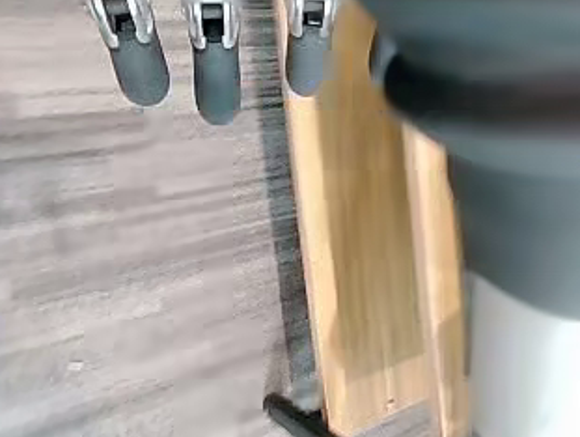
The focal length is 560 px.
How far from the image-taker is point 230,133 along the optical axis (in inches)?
25.47

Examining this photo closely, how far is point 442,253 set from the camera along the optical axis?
45.4 cm

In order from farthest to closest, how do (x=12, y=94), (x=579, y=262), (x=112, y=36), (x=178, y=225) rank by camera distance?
(x=178, y=225)
(x=12, y=94)
(x=112, y=36)
(x=579, y=262)

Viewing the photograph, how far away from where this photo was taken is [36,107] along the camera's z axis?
53.1cm

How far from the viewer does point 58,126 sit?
21.43 inches

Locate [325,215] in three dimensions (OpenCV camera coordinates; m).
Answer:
(0.037, -0.004, 0.602)

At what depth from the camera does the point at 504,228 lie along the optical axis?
2.50 inches

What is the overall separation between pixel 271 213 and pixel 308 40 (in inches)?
21.00

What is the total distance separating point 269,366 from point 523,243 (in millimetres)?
670

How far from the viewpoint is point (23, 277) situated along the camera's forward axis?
0.541 metres

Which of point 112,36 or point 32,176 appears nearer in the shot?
point 112,36

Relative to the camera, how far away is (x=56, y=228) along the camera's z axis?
0.553m

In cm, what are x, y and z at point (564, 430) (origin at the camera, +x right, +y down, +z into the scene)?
(3.2, 2.4, 7.0)

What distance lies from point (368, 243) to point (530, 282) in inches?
22.54

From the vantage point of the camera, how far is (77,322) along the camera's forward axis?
0.573 meters

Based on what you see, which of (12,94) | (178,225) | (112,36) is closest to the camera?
(112,36)

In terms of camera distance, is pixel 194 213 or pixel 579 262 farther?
pixel 194 213

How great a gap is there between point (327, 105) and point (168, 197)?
198mm

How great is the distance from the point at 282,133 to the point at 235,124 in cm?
6.5

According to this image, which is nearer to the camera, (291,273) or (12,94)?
(12,94)

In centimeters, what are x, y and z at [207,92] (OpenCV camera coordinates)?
(-2.4, -3.7, 16.2)

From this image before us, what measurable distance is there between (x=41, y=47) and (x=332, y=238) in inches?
13.87

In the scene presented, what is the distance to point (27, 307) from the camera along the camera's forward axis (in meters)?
0.545
